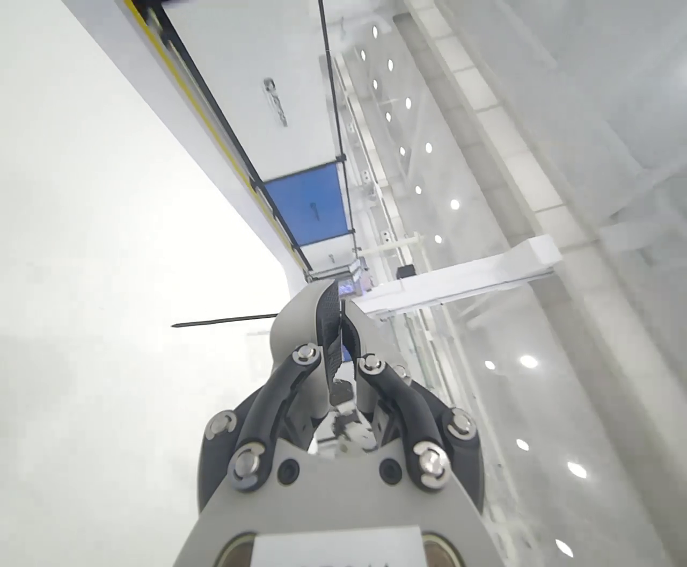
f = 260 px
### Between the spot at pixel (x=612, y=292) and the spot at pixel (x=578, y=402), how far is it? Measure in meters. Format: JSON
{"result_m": 1.22}

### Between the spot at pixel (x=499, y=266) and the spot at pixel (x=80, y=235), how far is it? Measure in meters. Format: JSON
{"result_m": 3.50}

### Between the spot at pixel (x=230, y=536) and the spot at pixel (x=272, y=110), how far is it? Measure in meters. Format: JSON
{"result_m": 2.47}

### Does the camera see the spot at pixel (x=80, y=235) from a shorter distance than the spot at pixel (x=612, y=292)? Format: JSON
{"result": true}

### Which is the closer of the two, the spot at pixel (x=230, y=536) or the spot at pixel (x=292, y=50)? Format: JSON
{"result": "spot at pixel (x=230, y=536)"}

